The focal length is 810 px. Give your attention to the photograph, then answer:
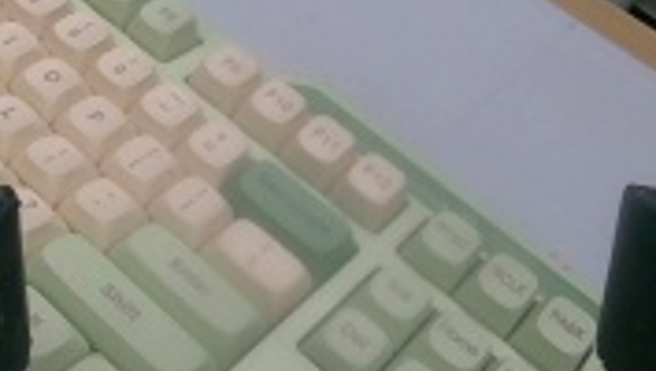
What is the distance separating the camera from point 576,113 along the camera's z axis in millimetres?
378

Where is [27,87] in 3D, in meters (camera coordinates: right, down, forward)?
(-0.085, -0.028, 0.221)

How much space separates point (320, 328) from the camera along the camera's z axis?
201mm

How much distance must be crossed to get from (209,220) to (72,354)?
53 millimetres

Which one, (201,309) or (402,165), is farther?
(402,165)

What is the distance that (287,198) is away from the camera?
8.65 inches

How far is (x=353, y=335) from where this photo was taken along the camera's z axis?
7.83 inches

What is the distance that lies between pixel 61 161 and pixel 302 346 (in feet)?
0.257

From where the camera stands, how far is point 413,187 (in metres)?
0.249

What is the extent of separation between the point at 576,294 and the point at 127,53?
0.150m

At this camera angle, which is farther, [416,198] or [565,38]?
[565,38]

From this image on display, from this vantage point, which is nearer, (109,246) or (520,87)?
(109,246)

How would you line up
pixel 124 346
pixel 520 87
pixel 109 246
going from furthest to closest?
1. pixel 520 87
2. pixel 109 246
3. pixel 124 346

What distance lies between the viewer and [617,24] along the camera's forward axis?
19.81 inches

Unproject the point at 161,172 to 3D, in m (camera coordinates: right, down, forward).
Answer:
(-0.045, -0.003, 0.214)

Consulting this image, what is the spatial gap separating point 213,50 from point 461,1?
0.633 ft

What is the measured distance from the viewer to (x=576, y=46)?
16.70 inches

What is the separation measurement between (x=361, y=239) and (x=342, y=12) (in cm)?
16.9

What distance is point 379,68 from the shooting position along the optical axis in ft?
1.141

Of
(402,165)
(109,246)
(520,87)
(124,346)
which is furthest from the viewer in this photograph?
(520,87)

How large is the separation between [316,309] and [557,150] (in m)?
0.182

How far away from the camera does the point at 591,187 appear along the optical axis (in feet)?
1.125

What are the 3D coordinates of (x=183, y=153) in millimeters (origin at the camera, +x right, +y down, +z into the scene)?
(-41, -9, 223)
